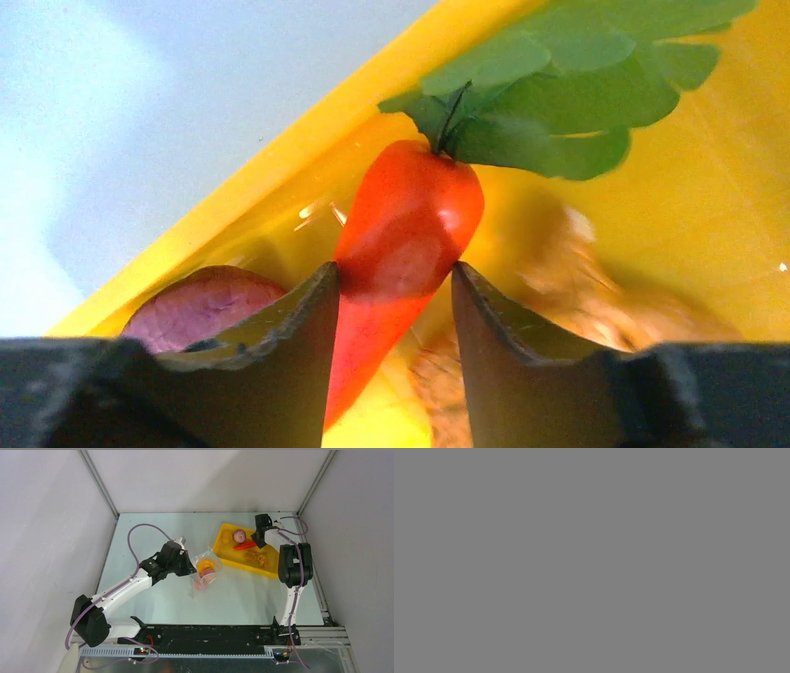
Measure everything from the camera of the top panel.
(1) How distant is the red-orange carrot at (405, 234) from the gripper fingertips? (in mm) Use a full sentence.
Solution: Measured at the fingertips, my distance to the red-orange carrot at (405, 234) is 26 millimetres.
